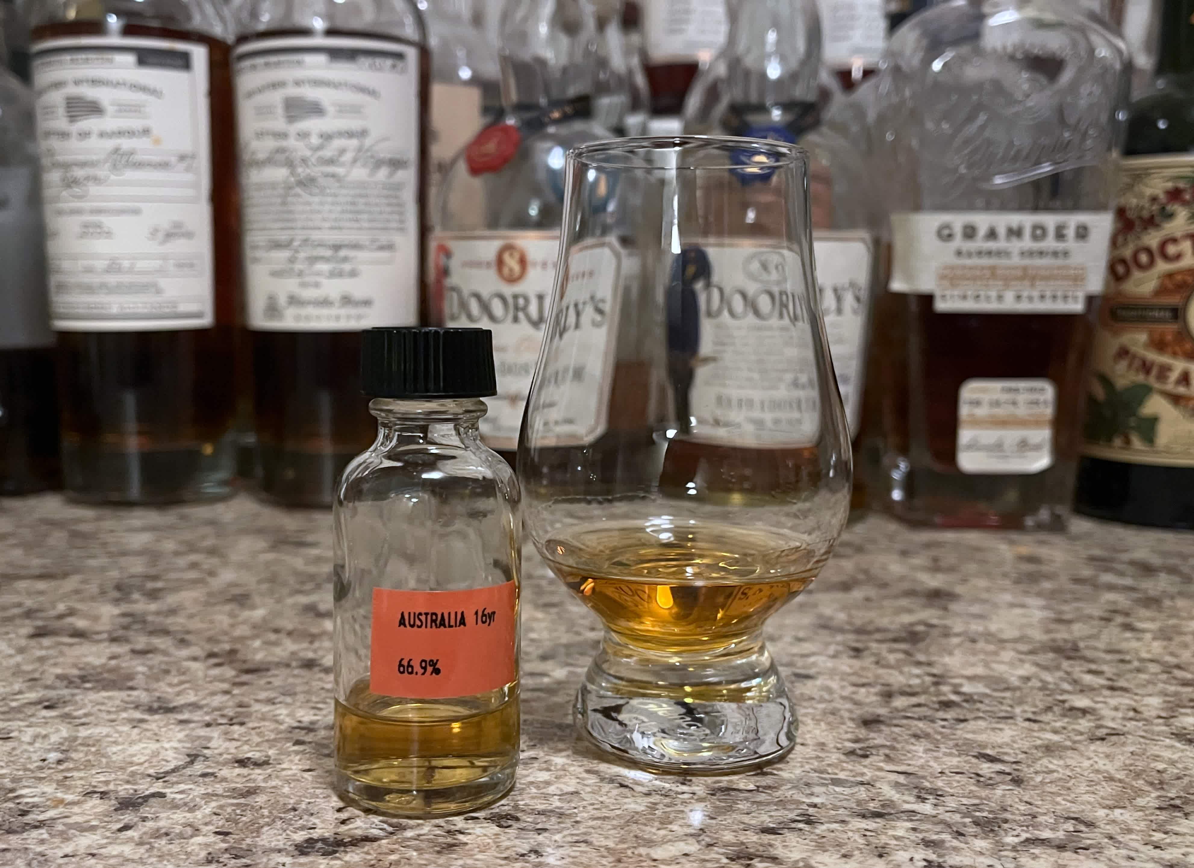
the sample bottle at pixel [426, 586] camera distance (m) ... 0.28
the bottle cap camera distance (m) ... 0.27
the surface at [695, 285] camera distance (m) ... 0.31
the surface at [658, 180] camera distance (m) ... 0.30
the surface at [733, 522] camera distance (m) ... 0.31
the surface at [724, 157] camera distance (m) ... 0.30
